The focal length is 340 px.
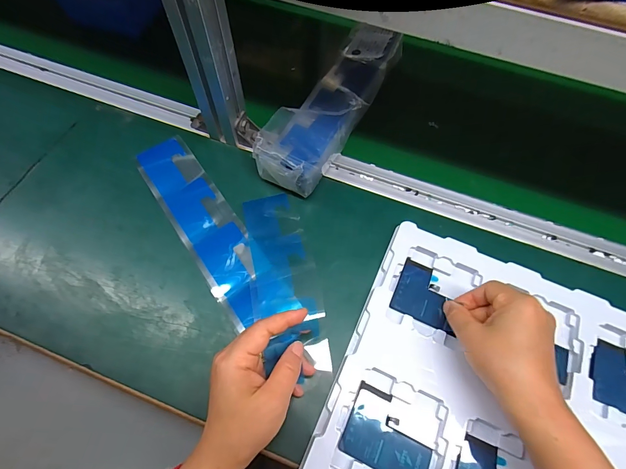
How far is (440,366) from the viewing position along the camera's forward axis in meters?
0.329

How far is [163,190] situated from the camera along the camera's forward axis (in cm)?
41.4

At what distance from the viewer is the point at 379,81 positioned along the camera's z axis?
474 mm

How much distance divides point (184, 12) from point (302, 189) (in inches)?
8.00

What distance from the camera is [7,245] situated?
0.379m

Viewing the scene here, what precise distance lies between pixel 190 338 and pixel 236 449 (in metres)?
0.123

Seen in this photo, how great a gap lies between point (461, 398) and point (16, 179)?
1.830 feet

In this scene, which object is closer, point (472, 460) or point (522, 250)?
point (472, 460)

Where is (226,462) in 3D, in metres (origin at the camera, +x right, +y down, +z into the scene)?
(-0.064, 0.170, 0.255)

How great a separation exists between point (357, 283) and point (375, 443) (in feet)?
0.494

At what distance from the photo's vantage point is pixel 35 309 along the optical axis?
0.347 m

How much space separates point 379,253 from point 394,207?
0.068 metres

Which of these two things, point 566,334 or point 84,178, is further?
point 84,178

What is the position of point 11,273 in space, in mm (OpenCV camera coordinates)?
(-320, 41, 362)

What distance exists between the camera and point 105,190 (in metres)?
0.412

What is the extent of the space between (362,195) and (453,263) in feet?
0.440

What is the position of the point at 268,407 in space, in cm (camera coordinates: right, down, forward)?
(-3.4, 13.3, 26.2)

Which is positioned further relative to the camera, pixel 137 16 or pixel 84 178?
pixel 137 16

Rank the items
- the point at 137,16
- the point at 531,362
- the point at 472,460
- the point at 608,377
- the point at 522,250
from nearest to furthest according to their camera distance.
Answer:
the point at 531,362 → the point at 472,460 → the point at 608,377 → the point at 522,250 → the point at 137,16

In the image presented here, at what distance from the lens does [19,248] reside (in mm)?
376

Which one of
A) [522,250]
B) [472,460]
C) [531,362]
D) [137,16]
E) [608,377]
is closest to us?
[531,362]

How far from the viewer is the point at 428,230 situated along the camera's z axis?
0.392m

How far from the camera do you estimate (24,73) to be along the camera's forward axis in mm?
497
